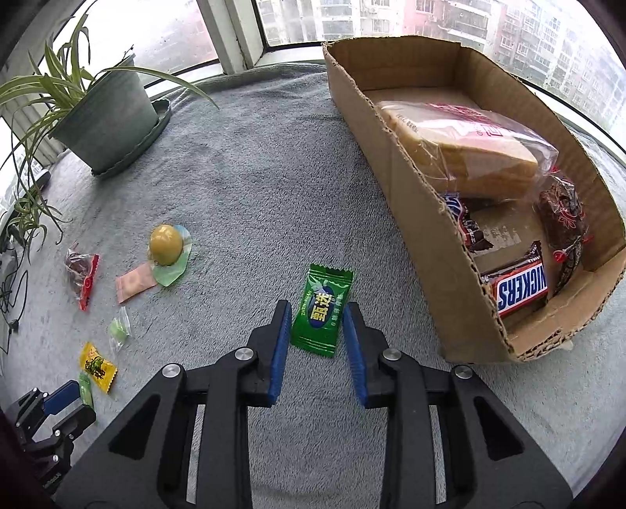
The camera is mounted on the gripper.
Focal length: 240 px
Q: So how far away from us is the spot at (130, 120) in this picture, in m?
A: 0.195 m
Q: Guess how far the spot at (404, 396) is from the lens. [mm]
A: 58 mm
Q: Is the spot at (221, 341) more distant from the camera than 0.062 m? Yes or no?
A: yes
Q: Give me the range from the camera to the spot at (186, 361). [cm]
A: 12.3 cm
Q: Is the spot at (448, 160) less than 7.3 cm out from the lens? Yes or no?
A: no
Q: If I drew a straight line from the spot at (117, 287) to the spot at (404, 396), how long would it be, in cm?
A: 20.8 cm
